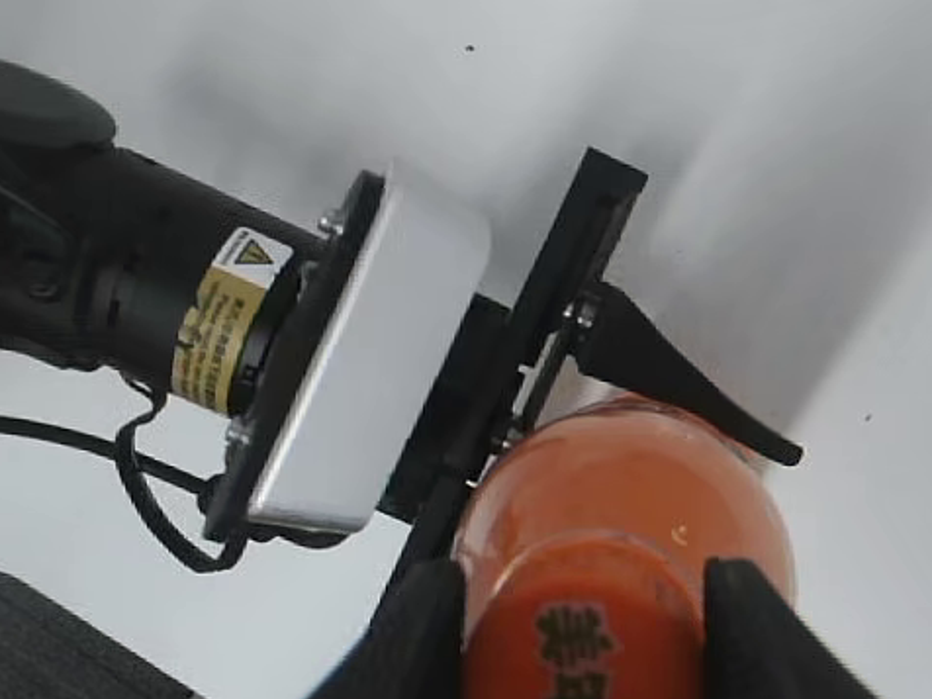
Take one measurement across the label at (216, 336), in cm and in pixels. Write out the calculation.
True size ≈ 4.9 cm
Endpoints: (190, 401), (260, 233)
Size in pixels = √((260 − 190)² + (401 − 233)²) = 182 px
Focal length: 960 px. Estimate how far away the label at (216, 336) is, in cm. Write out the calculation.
Depth = focal length × true size / size in pixels = 960 × 4.9 / 182 = 25.8 cm
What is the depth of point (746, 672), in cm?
9.1
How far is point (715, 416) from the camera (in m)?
0.275
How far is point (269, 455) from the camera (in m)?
0.187
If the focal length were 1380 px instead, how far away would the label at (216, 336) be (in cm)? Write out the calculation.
Depth = focal length × true size / size in pixels = 1380 × 4.9 / 182 = 37.2 cm
